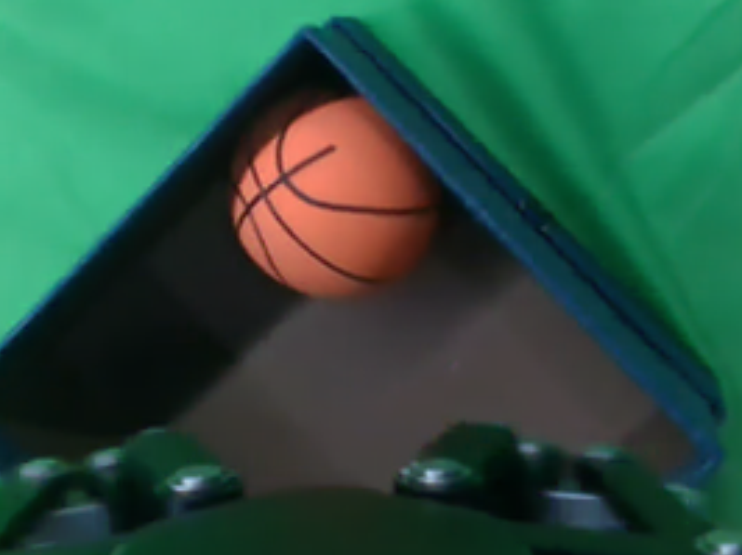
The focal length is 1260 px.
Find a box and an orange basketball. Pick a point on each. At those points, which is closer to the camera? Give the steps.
Box: pixel (316, 386), depth ≈ 39.7 cm
Orange basketball: pixel (336, 193), depth ≈ 33.4 cm
Depths: 33.4 < 39.7
Closer: orange basketball
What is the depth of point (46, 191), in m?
0.41
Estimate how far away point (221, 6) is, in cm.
39.9
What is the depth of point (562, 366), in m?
0.38
